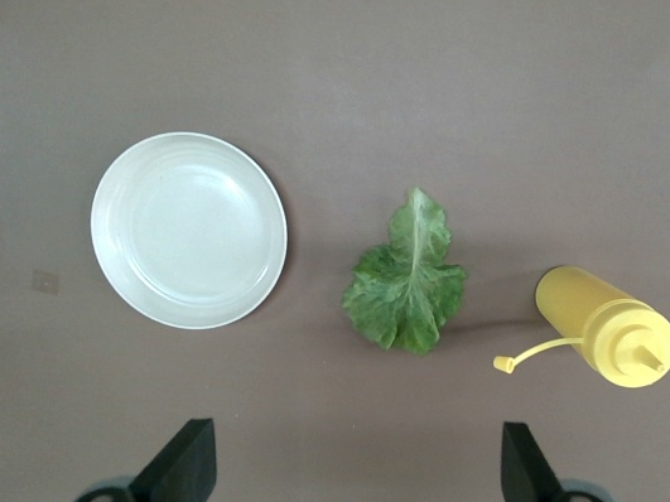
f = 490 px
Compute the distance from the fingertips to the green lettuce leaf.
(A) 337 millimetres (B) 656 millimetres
(A) 337 millimetres
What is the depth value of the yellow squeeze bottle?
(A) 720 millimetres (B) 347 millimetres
(B) 347 millimetres
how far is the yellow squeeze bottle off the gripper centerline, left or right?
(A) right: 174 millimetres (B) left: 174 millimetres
(A) right: 174 millimetres
